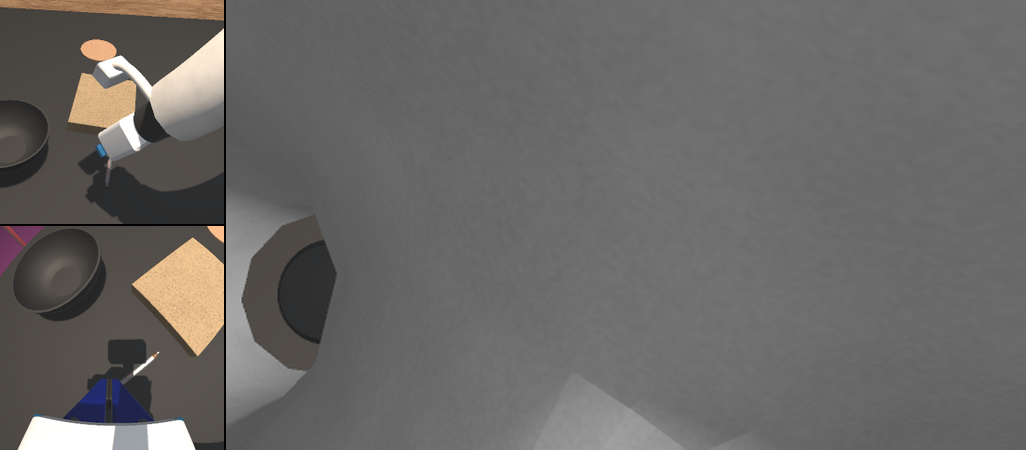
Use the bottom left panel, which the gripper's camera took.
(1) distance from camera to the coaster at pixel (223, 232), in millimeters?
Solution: about 196 mm
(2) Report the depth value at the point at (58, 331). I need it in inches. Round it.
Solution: about 9 in
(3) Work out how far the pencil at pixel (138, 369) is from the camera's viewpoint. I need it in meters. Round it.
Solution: about 0.19 m
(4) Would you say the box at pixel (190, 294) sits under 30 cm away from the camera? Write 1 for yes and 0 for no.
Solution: 1
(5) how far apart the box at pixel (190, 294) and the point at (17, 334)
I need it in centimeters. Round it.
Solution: about 30 cm
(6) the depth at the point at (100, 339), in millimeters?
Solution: about 212 mm
